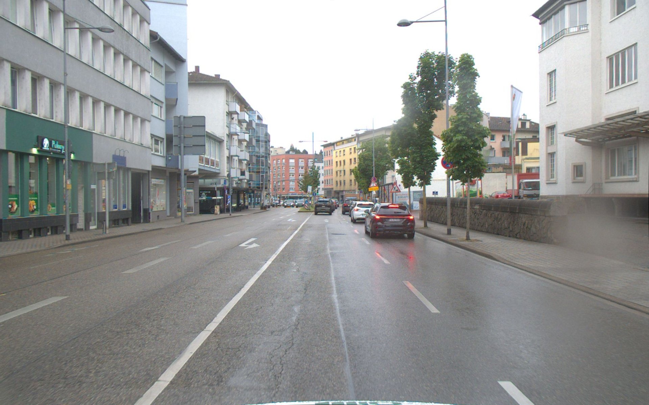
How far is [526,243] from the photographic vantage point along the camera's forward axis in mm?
18073

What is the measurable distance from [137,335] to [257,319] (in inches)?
63.9

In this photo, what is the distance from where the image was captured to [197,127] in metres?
42.8

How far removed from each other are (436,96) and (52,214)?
770 inches

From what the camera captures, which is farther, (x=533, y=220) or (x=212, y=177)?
(x=212, y=177)

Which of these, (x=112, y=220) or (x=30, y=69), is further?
(x=112, y=220)

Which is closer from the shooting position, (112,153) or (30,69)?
(30,69)

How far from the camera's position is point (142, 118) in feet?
123

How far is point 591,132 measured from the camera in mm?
32675

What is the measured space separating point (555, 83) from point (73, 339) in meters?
39.3

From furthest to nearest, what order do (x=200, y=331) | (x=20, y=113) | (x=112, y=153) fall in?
(x=112, y=153), (x=20, y=113), (x=200, y=331)

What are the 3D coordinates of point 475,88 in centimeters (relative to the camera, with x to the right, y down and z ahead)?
(534, -386, 2003)

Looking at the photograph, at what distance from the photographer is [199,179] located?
2298 inches

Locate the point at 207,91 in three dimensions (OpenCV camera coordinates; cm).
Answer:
(-1572, -1316, 7010)

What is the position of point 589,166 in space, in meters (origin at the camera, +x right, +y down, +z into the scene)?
(17.16, -2.05, 36.06)

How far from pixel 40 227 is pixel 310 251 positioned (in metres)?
14.6

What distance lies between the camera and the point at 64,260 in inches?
621

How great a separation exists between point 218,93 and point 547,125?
142ft

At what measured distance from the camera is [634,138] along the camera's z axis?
32227 millimetres

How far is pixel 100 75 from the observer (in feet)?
100

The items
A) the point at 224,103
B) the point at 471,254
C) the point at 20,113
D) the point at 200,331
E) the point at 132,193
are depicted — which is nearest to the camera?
the point at 200,331

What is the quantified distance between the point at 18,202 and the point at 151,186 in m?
17.0

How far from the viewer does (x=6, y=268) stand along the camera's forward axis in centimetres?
1419
